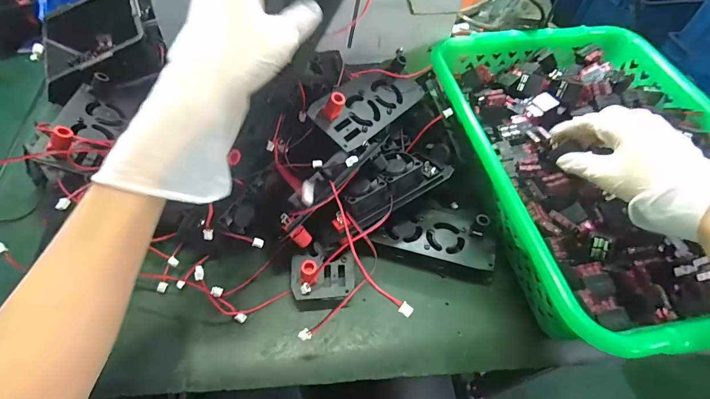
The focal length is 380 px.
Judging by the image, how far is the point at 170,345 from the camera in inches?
12.48

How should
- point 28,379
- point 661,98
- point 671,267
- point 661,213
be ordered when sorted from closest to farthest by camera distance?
1. point 28,379
2. point 661,213
3. point 671,267
4. point 661,98

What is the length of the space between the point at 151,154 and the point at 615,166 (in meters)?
0.339

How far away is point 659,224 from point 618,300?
0.217ft

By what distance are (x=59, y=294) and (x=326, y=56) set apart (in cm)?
31.9

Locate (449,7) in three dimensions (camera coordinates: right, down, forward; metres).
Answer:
(0.102, -0.209, 0.414)

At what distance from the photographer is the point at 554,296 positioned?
0.274 metres

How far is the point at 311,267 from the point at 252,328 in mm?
77

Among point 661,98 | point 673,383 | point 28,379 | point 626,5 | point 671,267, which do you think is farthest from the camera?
point 626,5

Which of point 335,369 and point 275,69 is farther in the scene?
point 335,369

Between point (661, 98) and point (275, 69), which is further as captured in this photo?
point (661, 98)

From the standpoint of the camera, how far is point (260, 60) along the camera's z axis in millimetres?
219

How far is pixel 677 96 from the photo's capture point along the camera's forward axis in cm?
42.2

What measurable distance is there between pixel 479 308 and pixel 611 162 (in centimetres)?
16.8

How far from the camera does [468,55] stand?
17.94 inches

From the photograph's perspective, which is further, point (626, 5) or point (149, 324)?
point (626, 5)

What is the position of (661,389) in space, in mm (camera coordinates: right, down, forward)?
(719, 447, 905)

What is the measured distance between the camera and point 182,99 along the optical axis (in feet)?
0.687

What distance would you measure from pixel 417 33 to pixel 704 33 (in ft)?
4.958

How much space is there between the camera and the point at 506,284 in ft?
1.220

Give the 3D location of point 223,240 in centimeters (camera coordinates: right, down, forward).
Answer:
(-13.0, 4.1, 36.6)

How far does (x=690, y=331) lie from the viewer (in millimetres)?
258

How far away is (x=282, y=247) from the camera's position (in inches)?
14.56
